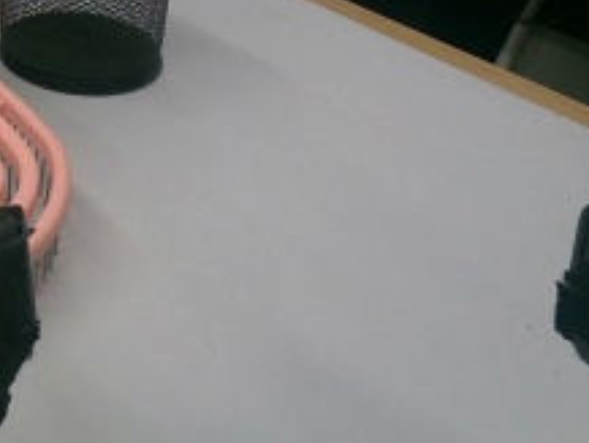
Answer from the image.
Operator: The spot at pixel 261,343 vs the spot at pixel 318,120: is the first one nearer the camera? Yes or no?
Robot: yes
Operator: How much distance separates the camera from the spot at pixel 389,42 in cm? Leave out the unit.
Robot: 42.4
Operator: Estimate the extra distance from the camera to the spot at pixel 340,300 compared with the spot at pixel 318,428. [cm] Leave out the unit.
Robot: 4.1
Operator: Estimate the real-world distance between the spot at pixel 71,370 and the spot at pixel 261,343. [cm] Leave out the unit.
Robot: 5.9
